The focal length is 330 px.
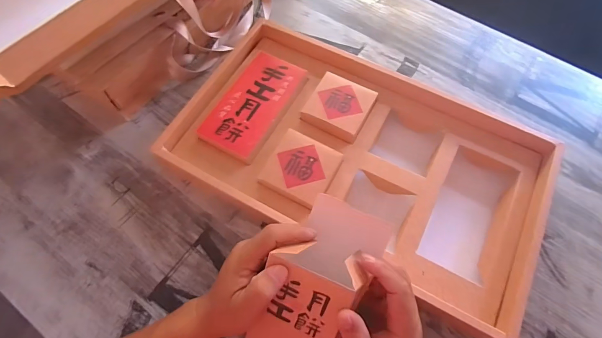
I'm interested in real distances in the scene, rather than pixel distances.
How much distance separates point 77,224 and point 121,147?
123 millimetres

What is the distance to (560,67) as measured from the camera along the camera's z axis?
569 mm

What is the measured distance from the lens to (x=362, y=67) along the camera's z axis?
0.520 metres

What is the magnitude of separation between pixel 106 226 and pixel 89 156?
11.9 centimetres

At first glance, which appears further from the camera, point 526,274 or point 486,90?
point 486,90

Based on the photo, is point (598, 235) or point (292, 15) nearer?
point (598, 235)

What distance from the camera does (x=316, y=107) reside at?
0.477m

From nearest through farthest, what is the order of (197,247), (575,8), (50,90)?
1. (197,247)
2. (50,90)
3. (575,8)

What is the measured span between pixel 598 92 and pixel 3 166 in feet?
3.121

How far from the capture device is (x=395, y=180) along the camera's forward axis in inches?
17.79

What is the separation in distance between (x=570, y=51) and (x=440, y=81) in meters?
0.896

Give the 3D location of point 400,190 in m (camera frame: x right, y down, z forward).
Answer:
(0.134, 0.029, 0.452)

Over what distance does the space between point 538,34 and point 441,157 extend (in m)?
1.045

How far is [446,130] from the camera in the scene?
49.2 cm

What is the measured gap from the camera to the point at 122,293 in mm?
424

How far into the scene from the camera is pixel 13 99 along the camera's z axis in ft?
1.749

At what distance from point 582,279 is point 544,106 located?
274 mm

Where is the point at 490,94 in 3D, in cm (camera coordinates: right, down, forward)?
(31.3, -12.3, 55.4)

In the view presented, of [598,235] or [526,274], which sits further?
[598,235]

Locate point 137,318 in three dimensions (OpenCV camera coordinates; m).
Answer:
(-0.201, 0.184, 0.411)

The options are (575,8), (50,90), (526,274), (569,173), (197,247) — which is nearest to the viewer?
(526,274)

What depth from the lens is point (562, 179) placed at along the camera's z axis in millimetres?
487

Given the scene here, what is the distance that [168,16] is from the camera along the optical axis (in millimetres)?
518
